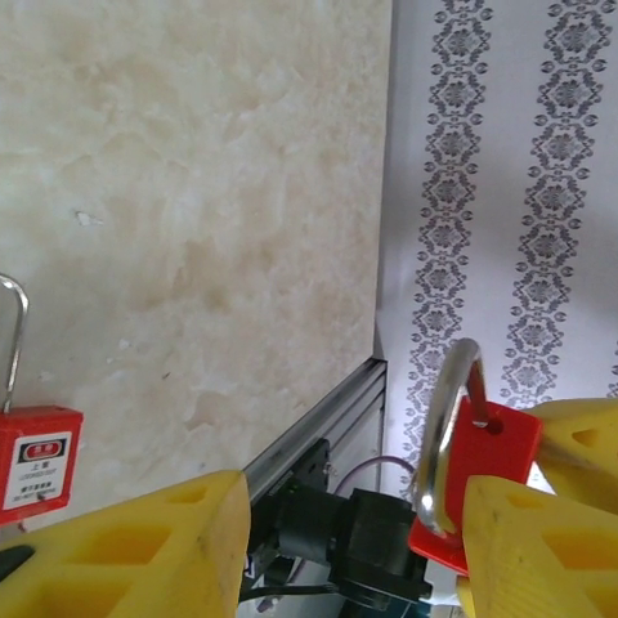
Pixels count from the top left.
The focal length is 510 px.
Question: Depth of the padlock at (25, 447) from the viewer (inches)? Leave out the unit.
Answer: 8.4

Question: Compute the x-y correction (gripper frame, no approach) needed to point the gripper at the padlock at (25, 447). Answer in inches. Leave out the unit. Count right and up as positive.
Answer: [-5.6, -2.9]

